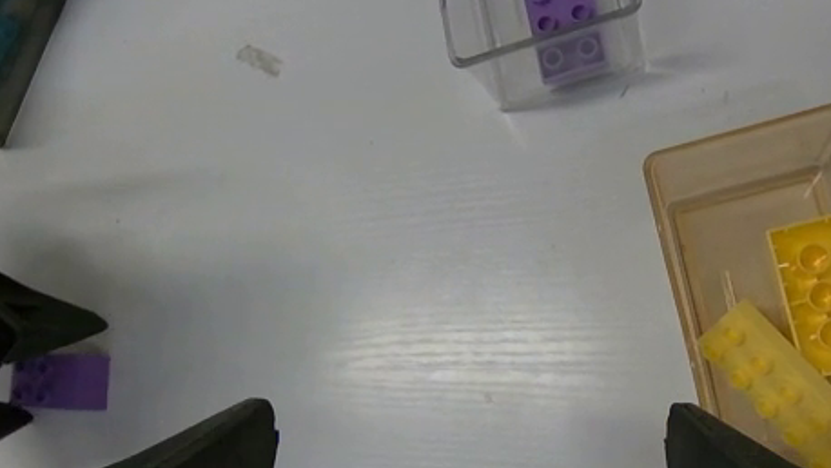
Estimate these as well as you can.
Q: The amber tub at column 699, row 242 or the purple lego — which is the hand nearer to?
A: amber tub
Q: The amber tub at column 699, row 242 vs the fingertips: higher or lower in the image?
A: higher
